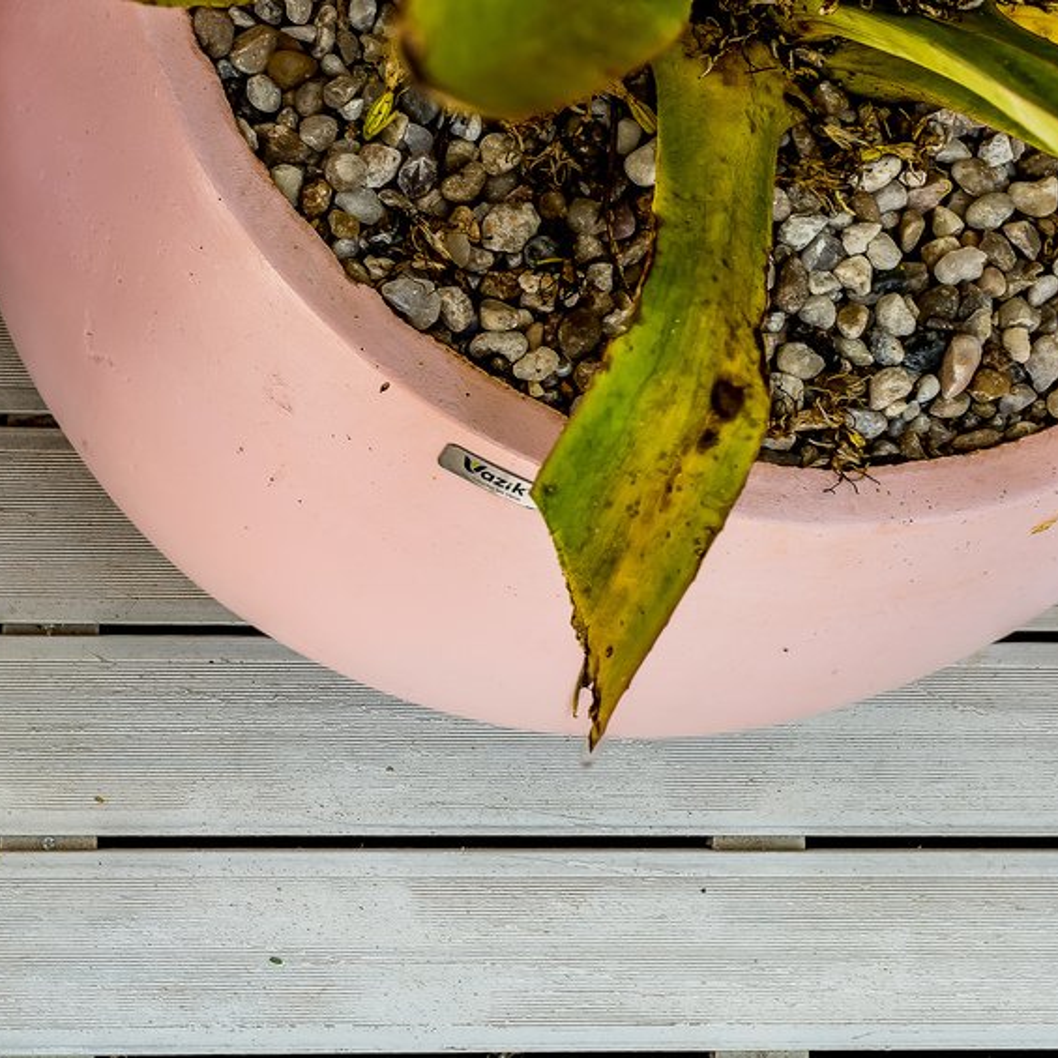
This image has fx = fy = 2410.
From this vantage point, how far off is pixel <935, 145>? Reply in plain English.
The camera is separated from pixel <935, 145> by 5.4 feet.

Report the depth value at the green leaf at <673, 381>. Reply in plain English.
The z-distance from the camera to the green leaf at <673, 381> is 4.6 feet.

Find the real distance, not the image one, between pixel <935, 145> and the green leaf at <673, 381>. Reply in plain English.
Between pixel <935, 145> and the green leaf at <673, 381>, the distance is 1.2 feet.

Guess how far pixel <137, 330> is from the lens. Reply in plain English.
The depth at pixel <137, 330> is 5.3 feet.

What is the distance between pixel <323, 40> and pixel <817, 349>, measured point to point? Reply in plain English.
The distance separating pixel <323, 40> and pixel <817, 349> is roughly 1.3 feet.

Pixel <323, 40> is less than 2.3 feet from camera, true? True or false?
false

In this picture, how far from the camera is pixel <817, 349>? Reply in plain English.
Pixel <817, 349> is at a depth of 5.3 feet.

